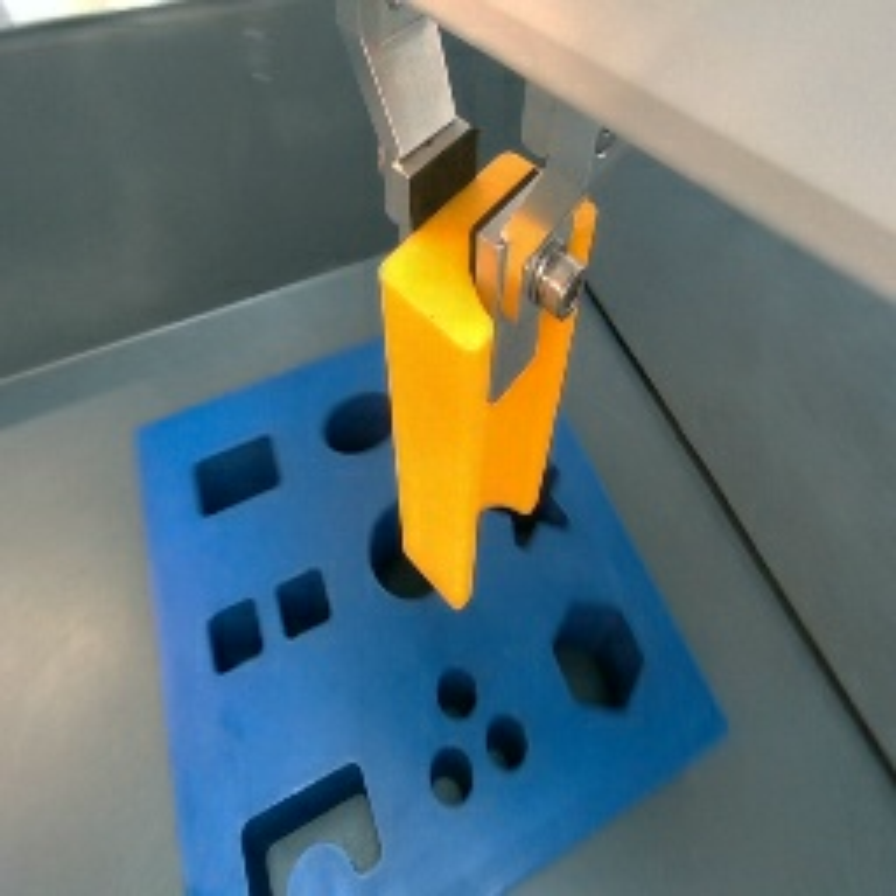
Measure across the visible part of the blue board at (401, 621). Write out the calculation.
Actual span ≈ 23.4 cm
Edge pixels: (162, 647), (657, 594)
Span in the image = sqrt((657 - 162)^2 + (647 - 594)^2) = 498 px
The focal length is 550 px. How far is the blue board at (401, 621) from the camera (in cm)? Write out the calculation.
Depth = focal length * actual span / span in the image = 550 * 23.4 / 498 = 25.8 cm
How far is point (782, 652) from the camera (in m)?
0.31
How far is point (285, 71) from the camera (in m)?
0.36
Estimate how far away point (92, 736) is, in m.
0.27
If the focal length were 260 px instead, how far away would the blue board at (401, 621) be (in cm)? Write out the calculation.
Depth = focal length * actual span / span in the image = 260 * 23.4 / 498 = 12.2 cm
